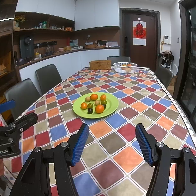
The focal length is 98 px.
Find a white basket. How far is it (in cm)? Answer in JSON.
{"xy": [125, 67], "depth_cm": 94.0}
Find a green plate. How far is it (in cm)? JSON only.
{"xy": [112, 103], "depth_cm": 48.1}
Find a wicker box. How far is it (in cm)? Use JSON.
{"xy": [100, 65], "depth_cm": 110.2}
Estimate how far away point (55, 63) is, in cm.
128.6
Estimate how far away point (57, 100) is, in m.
0.53
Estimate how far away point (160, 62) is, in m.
2.12
